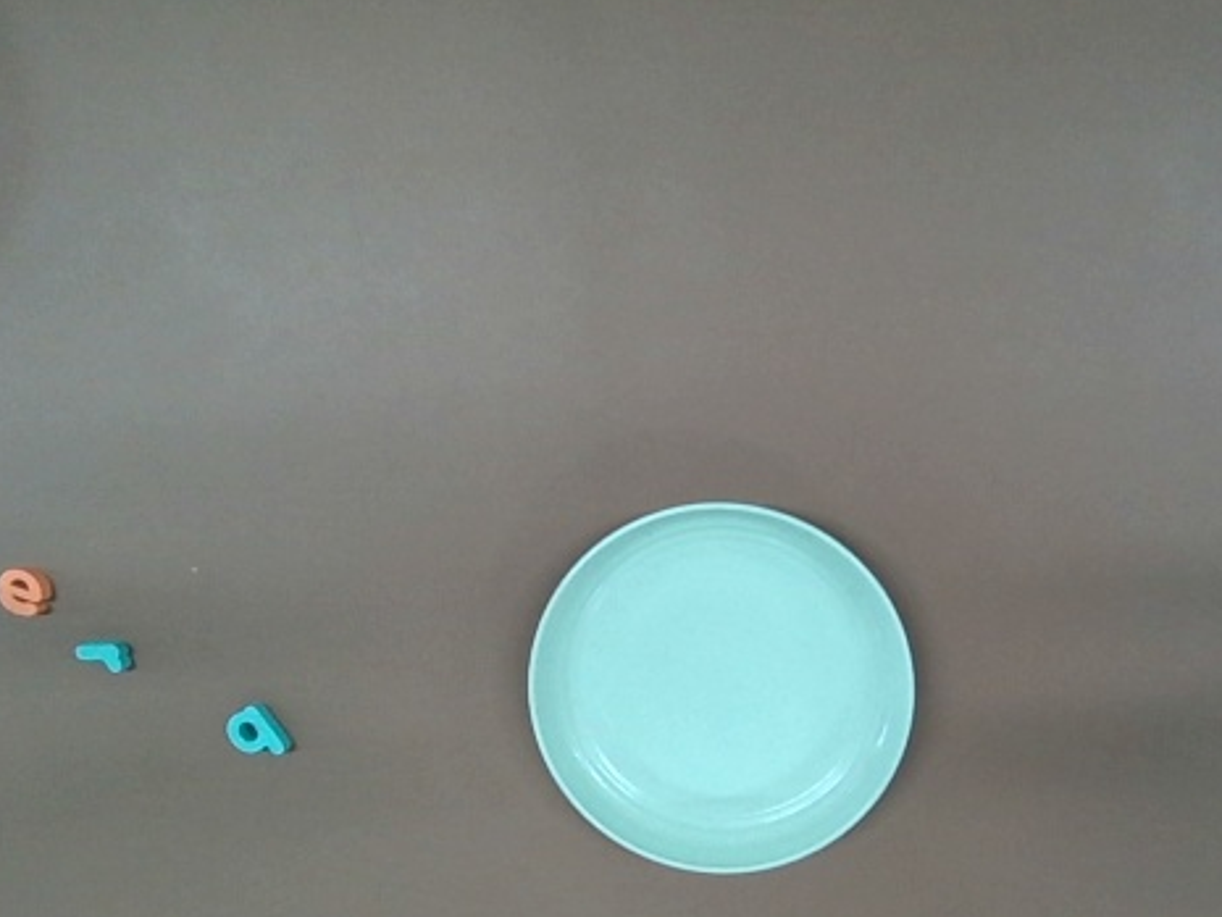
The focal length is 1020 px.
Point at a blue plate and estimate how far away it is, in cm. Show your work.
Pixel: (718, 660)
Endpoints: (529, 687), (913, 687)
Apparent span = 913 − 529 = 384 px
Physical span ≈ 19.7 cm
Depth = focal length × physical span ÷ apparent span = 1020 × 19.7 ÷ 384 = 52.3 cm
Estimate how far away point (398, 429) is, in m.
0.528
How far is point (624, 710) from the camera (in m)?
0.546
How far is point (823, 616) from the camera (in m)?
0.528
